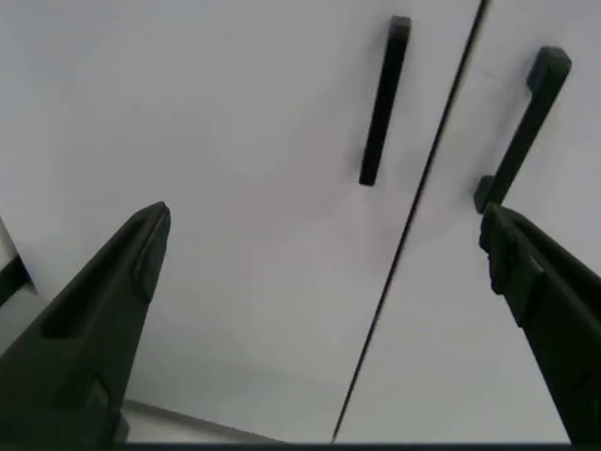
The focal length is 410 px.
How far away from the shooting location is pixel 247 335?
44.7cm

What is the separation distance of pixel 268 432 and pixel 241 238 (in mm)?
379

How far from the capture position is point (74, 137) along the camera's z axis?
0.322m

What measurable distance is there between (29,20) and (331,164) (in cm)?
22.2

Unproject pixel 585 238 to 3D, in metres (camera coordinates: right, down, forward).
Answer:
(0.203, 0.009, 0.290)

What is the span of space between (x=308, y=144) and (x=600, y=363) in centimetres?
23.1

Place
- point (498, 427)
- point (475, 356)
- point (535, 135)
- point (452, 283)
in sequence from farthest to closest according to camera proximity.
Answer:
1. point (498, 427)
2. point (475, 356)
3. point (452, 283)
4. point (535, 135)

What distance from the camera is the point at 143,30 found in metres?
0.257

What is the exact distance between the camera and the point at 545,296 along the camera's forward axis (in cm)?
9.5

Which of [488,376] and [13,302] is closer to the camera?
[488,376]

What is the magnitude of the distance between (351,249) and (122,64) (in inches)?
8.57

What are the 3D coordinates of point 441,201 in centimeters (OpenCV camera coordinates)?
(10.2, -1.7, 29.6)

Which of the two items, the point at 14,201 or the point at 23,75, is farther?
the point at 14,201

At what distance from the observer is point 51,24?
26.6 centimetres

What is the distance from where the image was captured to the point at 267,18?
0.238 metres

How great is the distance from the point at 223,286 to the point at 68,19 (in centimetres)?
25.0

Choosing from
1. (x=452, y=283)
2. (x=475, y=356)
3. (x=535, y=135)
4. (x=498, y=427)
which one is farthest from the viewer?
(x=498, y=427)

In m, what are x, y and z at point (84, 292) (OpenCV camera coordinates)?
(-0.046, 0.014, 0.087)

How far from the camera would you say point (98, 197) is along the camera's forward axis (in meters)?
0.359

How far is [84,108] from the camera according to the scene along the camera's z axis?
0.994 ft

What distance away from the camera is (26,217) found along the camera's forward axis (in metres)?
0.397

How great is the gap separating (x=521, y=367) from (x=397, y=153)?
0.866ft

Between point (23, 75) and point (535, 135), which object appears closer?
point (535, 135)
